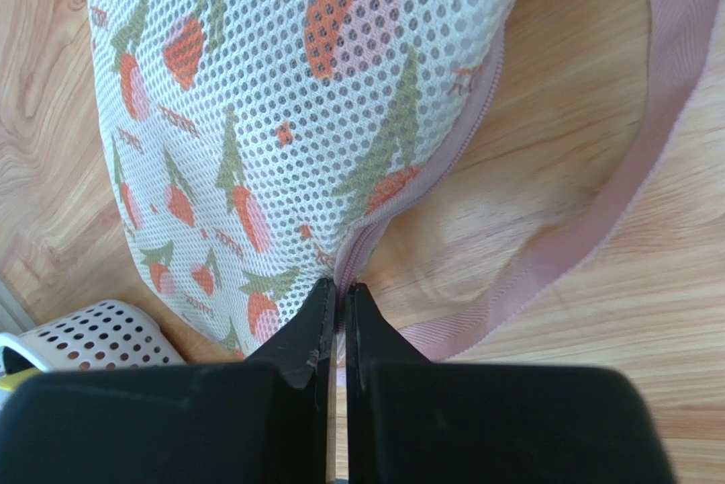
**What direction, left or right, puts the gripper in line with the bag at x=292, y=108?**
Left, no doubt.

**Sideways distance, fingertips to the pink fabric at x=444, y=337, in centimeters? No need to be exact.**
Approximately 5 centimeters right.

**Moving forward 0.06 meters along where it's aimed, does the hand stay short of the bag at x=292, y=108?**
nope

